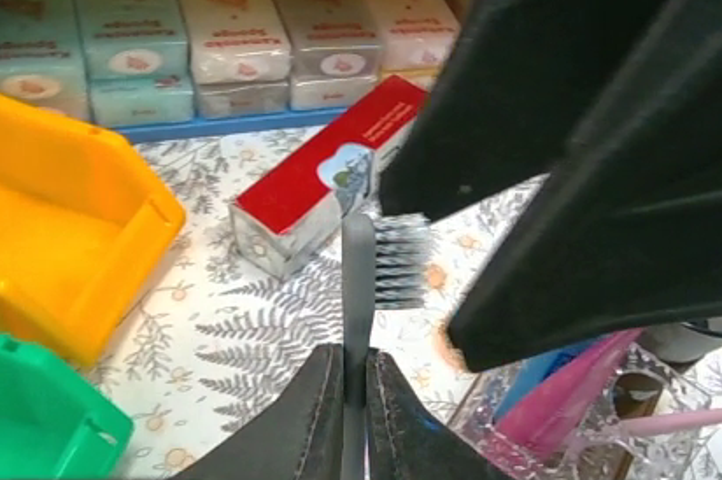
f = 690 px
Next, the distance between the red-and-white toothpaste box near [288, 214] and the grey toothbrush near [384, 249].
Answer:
~0.303 m
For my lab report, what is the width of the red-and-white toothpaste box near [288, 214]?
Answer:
~0.059 m
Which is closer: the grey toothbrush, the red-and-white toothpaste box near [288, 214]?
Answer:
the grey toothbrush
